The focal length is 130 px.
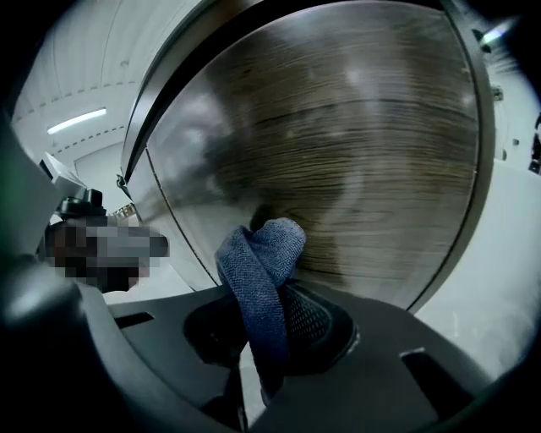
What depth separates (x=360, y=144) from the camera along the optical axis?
0.060 m

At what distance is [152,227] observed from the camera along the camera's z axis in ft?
1.042

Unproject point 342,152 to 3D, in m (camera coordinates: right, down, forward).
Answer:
(0.043, -0.038, 0.067)

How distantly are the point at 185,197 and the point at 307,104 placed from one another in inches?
6.87

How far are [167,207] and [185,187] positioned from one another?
0.098 m

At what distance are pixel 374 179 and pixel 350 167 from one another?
1.7 cm

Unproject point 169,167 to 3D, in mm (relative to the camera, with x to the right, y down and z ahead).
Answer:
(-142, -67, 144)

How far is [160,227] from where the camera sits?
0.276m

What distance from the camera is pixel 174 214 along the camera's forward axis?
0.647 ft

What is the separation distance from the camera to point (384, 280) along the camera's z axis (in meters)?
0.093

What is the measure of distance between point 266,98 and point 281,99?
0.034 ft

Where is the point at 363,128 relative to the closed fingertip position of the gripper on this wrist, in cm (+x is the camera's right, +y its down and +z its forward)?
(6.0, -10.3, -5.1)

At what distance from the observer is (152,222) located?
297 mm

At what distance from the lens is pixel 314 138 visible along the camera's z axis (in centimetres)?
7.0

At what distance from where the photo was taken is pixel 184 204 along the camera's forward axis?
0.544ft

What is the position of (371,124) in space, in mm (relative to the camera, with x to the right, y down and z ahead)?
(57, -52, 52)

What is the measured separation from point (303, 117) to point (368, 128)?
0.040 meters

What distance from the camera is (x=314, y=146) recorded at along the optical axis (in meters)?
0.073
